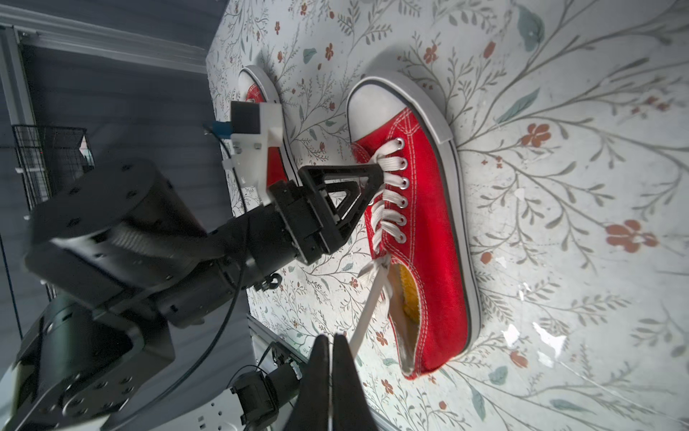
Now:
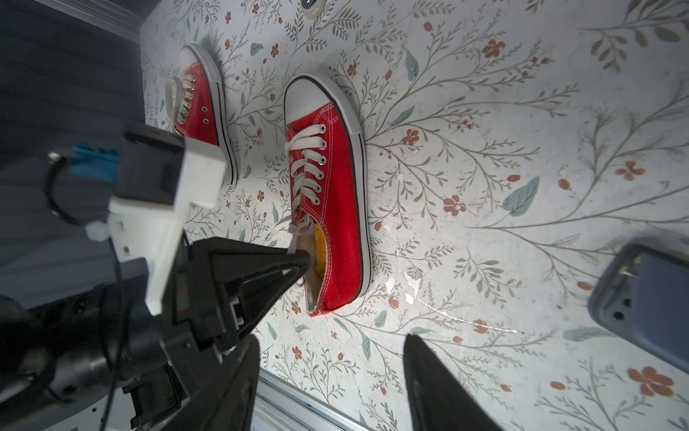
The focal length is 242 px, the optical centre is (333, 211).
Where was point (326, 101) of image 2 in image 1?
[401, 108]
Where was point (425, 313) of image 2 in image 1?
[576, 384]
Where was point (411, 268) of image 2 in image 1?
[547, 319]
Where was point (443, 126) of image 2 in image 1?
[599, 113]
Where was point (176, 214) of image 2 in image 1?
moved
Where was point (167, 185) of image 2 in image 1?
moved
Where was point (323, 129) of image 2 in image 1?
[401, 144]
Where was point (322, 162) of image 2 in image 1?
[403, 185]
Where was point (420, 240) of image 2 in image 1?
[561, 282]
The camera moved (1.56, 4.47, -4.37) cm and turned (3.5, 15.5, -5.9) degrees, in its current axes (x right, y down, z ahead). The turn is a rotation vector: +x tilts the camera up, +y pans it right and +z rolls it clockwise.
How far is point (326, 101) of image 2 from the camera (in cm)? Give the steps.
In image 1: (401, 108)
Lens distortion: small, but non-square pixels can throw off triangulation
Depth by eye ≈ 25.8 cm
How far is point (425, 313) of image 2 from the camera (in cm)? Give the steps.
In image 1: (576, 384)
Lens distortion: small, but non-square pixels can throw off triangulation
Depth by eye ≈ 24.7 cm
